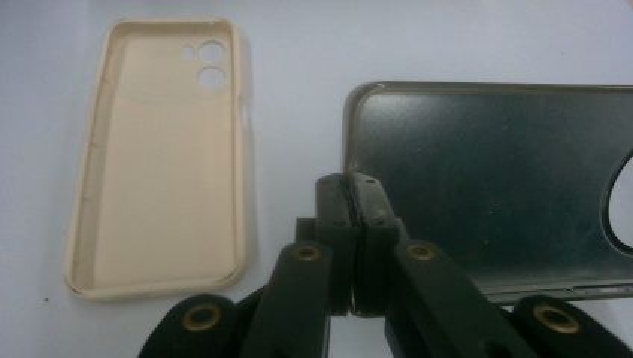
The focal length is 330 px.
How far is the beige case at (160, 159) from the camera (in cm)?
17.5
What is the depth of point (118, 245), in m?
0.162
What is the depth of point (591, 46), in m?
0.248
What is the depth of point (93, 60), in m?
0.200
